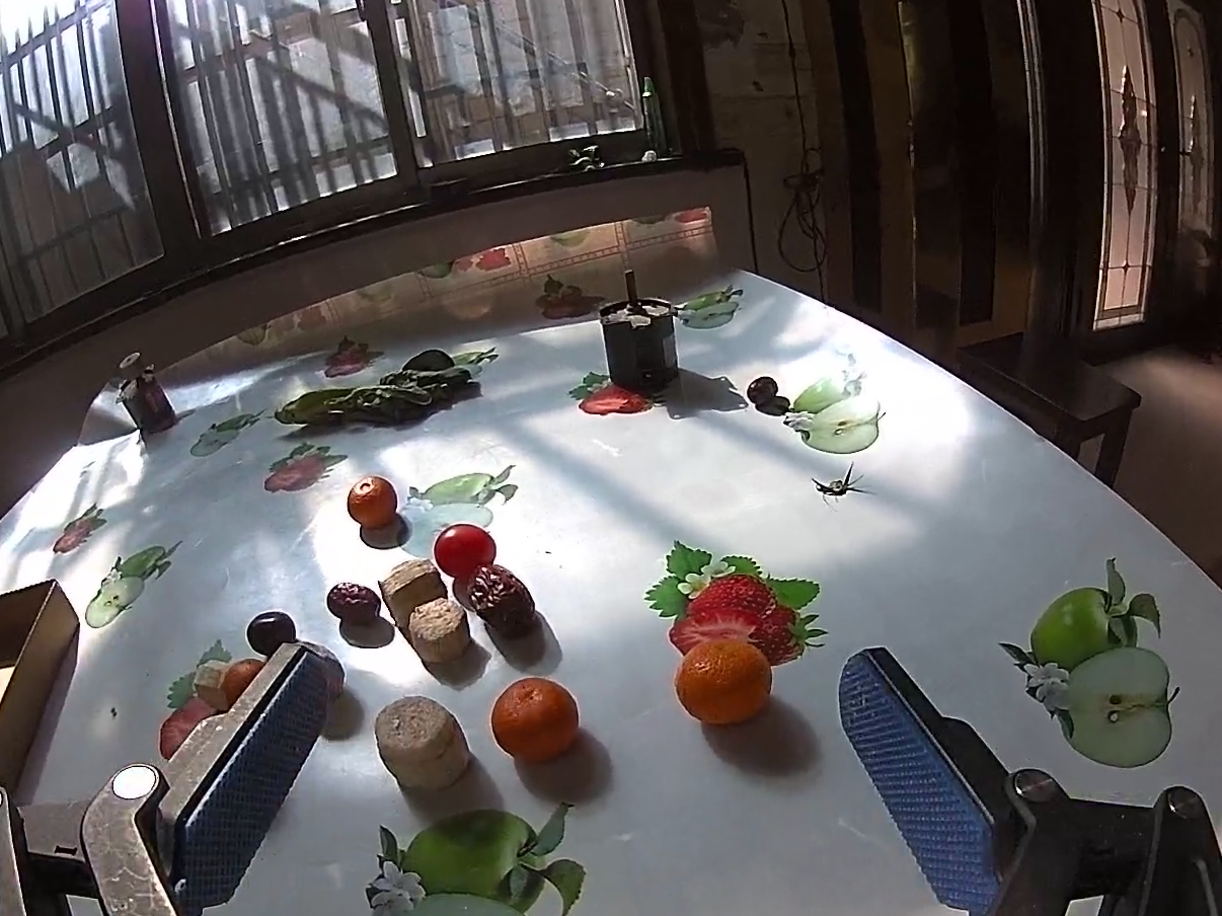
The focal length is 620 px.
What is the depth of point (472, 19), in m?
1.176
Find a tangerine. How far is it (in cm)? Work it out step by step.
Position in the image: (532, 718)
Endpoints: (490, 719), (578, 719)
Size in the image = 578 - 490 = 88 px
Real size ≈ 3.3 cm
Depth = focal length · real size / size in the image = 620 · 3.3 / 88 = 23.2 cm
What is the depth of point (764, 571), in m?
0.294
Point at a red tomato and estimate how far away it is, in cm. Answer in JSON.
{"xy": [465, 549], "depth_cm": 31.8}
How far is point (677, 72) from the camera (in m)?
1.216
